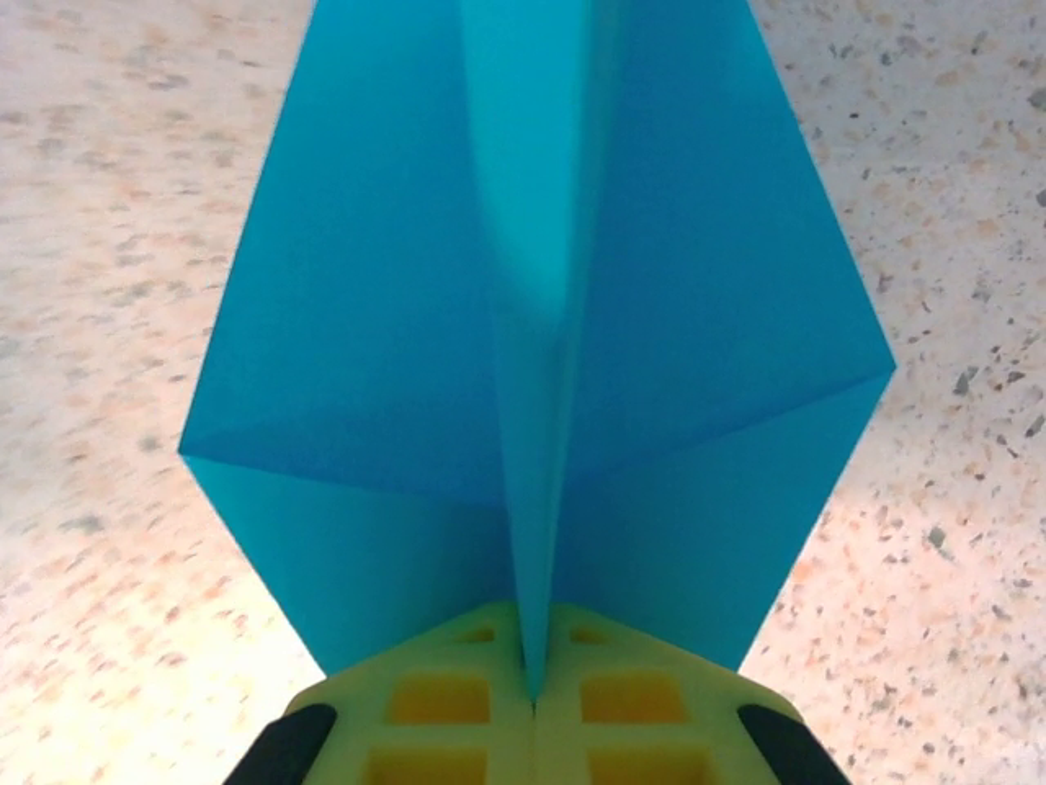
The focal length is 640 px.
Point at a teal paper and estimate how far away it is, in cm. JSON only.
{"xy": [460, 229], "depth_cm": 8.2}
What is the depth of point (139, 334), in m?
0.14
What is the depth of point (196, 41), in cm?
13.2
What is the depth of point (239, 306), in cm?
8.2
